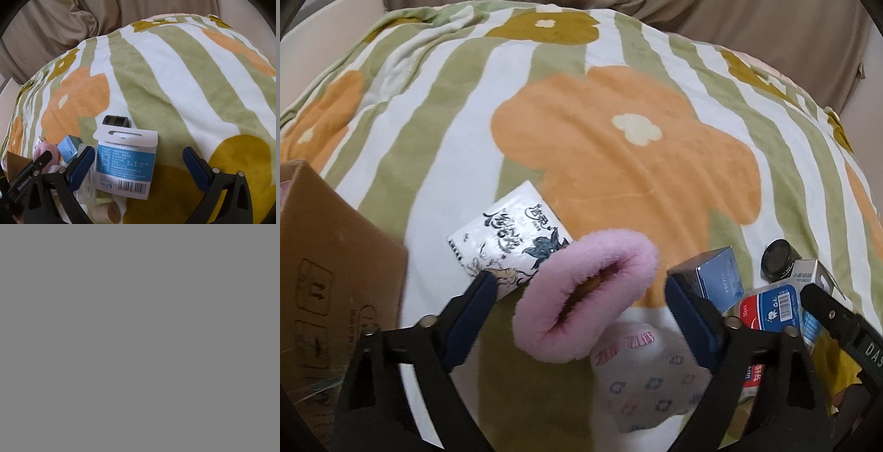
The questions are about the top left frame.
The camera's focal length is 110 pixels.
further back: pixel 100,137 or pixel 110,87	Pixel 110,87.
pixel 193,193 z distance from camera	88 mm.
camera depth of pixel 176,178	105 mm.
